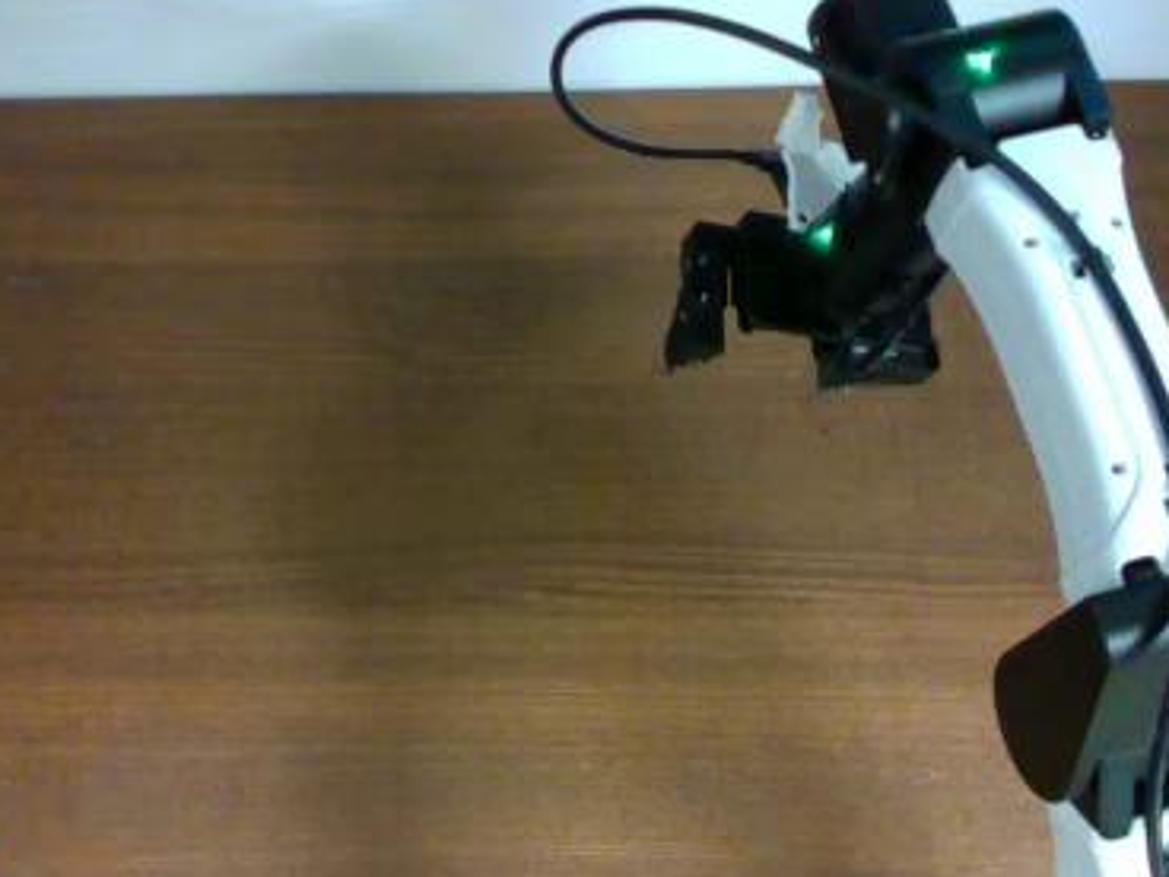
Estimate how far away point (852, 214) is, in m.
0.674
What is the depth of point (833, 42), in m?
0.671
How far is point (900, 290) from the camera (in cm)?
69.4
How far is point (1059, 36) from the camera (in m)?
0.570
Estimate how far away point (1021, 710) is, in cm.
58.6
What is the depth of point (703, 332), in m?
0.732
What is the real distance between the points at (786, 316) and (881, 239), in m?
0.069
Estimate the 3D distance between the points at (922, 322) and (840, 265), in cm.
8.0
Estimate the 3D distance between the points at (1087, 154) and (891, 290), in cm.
14.6
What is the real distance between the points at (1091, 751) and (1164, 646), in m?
0.058
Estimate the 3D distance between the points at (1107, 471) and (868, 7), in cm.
25.0
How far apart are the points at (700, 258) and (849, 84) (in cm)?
11.5
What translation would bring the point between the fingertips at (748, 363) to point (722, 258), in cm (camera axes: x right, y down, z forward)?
-2.6, -4.4, -8.1
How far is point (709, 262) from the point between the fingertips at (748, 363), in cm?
10.0
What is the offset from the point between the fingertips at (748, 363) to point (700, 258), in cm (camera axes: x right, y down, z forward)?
-3.8, -4.3, -8.6
